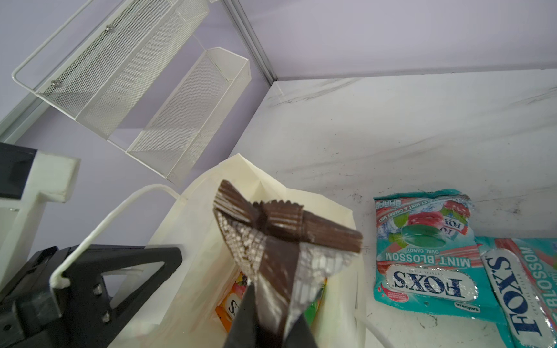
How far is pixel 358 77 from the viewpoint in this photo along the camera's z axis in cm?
58.7

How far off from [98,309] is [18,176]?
98 mm

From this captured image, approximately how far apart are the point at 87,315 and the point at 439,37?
0.653m

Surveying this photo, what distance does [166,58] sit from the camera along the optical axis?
0.399m

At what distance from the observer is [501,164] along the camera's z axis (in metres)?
0.356

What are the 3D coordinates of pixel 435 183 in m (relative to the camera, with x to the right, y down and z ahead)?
(0.264, 0.015, 0.383)

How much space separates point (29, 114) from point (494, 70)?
2.854 ft

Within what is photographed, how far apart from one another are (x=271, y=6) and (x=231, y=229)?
26.13 inches

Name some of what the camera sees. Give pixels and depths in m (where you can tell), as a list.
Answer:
- dark brown bar (279, 244): 0.076 m
- orange pouch (234, 300)

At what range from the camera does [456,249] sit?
29.9 centimetres

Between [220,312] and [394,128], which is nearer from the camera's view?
[220,312]

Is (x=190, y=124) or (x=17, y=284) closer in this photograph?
(x=17, y=284)

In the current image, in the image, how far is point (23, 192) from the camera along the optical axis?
0.414ft

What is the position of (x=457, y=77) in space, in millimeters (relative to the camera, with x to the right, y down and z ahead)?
(362, -183, 458)

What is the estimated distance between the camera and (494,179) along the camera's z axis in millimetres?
351

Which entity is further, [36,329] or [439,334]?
[439,334]

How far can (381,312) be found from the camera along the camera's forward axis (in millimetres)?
332

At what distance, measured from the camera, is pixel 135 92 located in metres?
0.371
